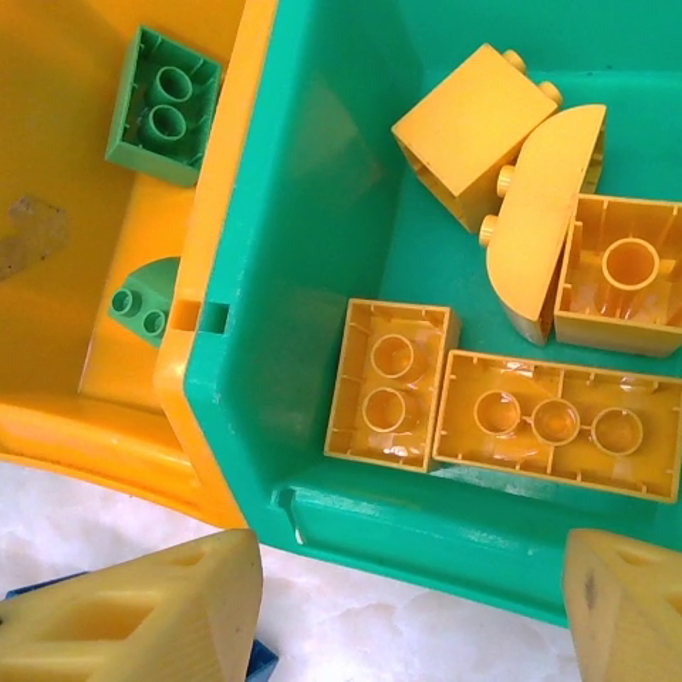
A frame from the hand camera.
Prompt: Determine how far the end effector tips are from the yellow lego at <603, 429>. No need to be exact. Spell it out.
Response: Three inches.

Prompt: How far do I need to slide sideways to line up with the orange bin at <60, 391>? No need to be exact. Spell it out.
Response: Left five inches.

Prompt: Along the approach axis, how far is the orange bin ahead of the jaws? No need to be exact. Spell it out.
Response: Five inches.

